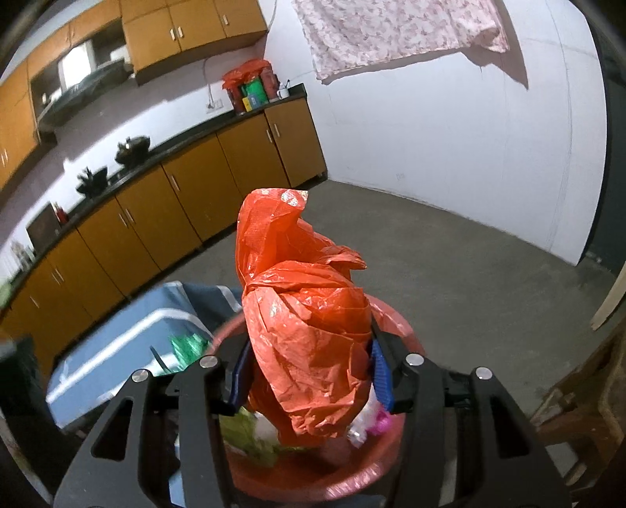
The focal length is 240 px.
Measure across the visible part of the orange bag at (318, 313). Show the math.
True size ≈ 5.0 cm
Endpoints: (246, 321), (370, 309)
Size in pixels = √((370 − 246)² + (321 − 309)²) = 125 px
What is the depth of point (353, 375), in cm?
8.2
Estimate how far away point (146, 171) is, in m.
1.215
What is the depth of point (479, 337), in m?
0.632
